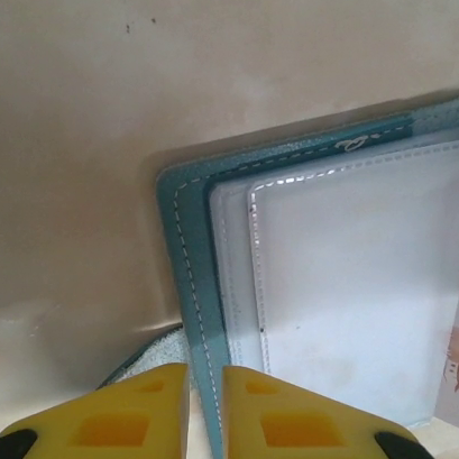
**Question:** which way from the wallet are the jaws in the image, right or left?
**Answer:** Left

**Question:** Is the gripper's fingertip position past the wallet after moving 2.7 cm forward?
**Answer:** Yes

